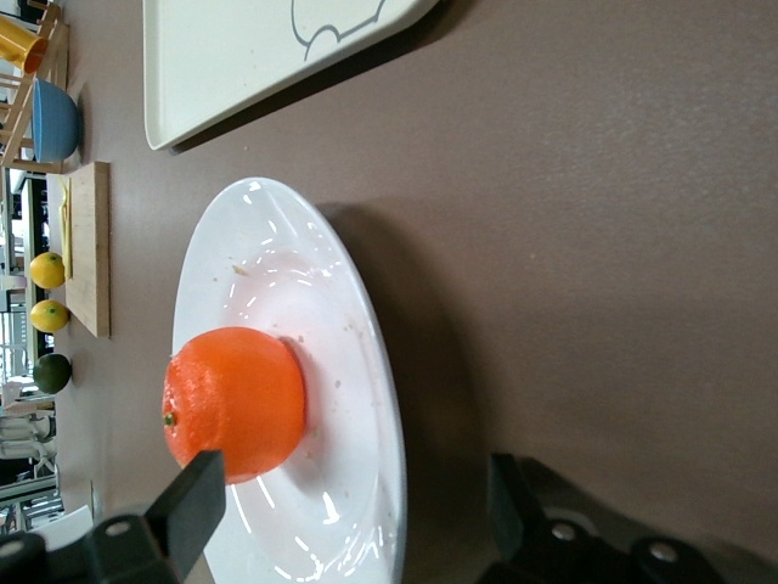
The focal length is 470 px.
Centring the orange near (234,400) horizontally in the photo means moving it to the right.
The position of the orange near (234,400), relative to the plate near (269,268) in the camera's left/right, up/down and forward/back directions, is 0.2 in left, 2.4 in down and 1.5 in back.
